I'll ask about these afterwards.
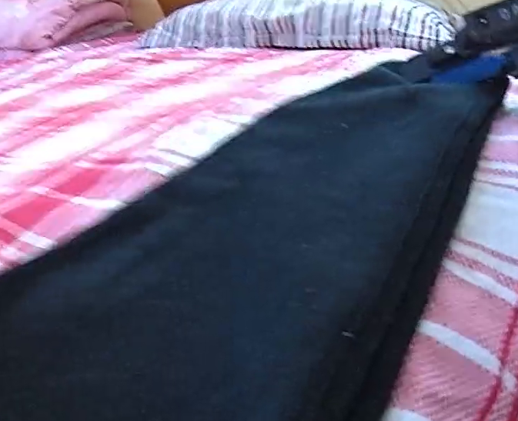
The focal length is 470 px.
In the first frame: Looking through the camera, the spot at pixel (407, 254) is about 0.181 m away.
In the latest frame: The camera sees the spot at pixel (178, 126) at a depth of 0.339 m.
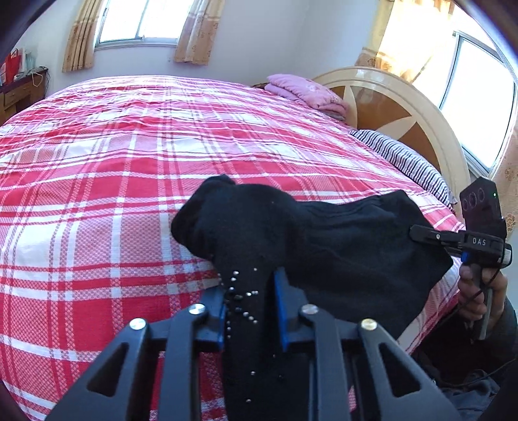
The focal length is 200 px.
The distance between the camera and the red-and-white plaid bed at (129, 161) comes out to 0.190 m.
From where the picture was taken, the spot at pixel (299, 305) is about 0.080 m away.
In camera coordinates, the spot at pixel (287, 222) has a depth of 0.129 m.
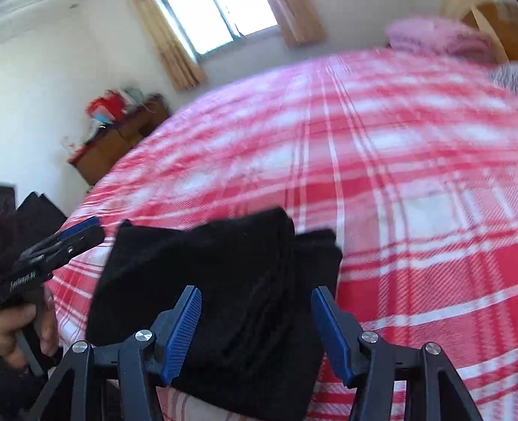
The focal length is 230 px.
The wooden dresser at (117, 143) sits 1.782 m from the camera.
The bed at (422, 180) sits 0.179 m from the camera.
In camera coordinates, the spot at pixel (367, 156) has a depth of 0.256 m.
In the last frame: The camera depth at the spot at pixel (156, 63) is 2.056 m.
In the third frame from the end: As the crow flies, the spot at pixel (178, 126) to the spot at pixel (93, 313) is 0.203 m.
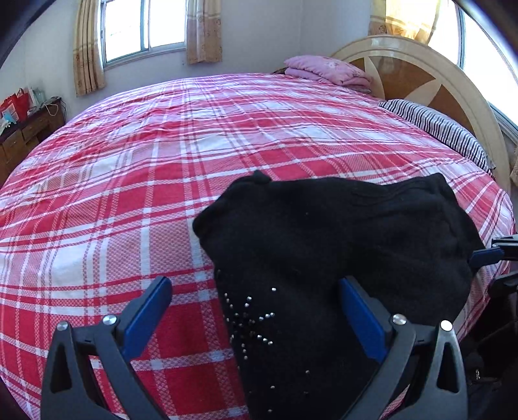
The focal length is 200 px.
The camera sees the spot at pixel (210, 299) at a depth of 0.119 m.
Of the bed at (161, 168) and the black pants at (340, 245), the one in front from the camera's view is the black pants.
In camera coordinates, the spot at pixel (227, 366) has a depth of 0.092 m.
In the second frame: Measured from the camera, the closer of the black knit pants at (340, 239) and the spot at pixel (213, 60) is the black knit pants at (340, 239).
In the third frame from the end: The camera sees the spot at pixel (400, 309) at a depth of 0.126 m.
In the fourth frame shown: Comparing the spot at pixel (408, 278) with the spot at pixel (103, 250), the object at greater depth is the spot at pixel (103, 250).
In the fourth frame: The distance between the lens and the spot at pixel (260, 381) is 0.068 m.
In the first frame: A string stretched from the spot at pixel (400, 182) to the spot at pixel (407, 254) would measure 0.048 m.
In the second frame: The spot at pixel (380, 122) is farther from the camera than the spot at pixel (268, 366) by 0.926 m.
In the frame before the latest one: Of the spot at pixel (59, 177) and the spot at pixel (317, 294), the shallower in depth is the spot at pixel (317, 294).
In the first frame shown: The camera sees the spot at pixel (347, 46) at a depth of 0.744 m.
